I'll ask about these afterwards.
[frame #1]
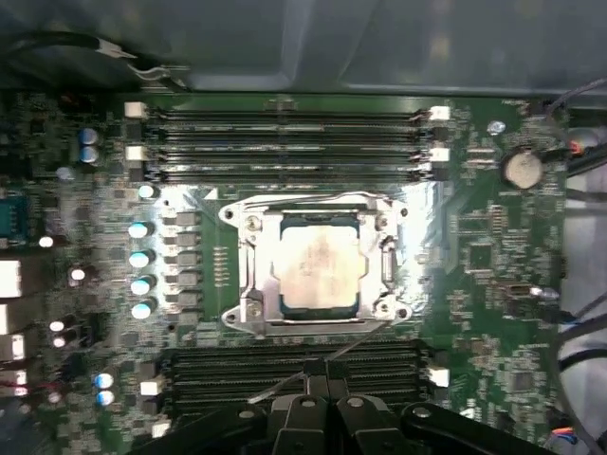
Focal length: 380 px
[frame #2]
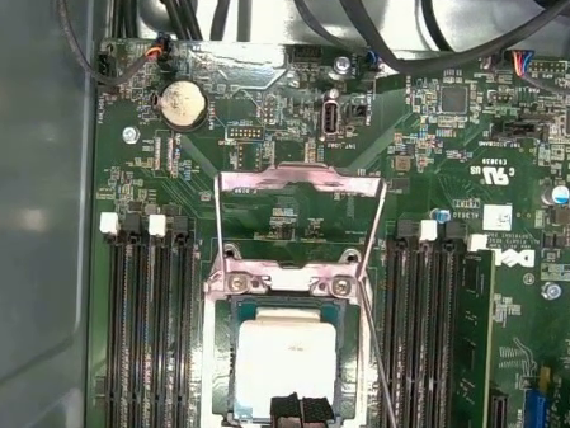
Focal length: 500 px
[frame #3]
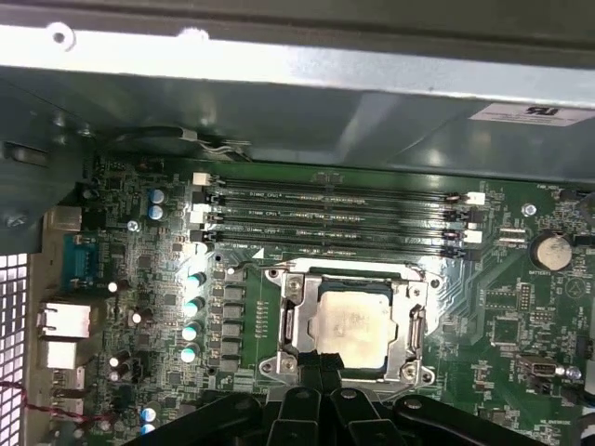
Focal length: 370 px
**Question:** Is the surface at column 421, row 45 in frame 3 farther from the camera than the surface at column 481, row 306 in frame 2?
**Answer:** no

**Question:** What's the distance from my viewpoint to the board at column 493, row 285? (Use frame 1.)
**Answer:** 21.6cm

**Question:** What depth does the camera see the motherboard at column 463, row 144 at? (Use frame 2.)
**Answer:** 23.4cm

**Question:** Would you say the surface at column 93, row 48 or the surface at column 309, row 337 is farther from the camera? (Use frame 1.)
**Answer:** the surface at column 309, row 337

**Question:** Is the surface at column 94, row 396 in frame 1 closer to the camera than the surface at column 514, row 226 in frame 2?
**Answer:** yes

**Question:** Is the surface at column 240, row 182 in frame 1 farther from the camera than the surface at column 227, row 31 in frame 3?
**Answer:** yes

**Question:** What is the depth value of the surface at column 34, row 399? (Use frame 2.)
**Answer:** 18.2cm

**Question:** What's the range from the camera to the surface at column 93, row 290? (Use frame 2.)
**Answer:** 22.6cm

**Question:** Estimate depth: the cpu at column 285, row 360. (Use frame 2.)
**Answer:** 22.1cm

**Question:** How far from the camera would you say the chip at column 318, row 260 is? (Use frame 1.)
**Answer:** 19.8cm

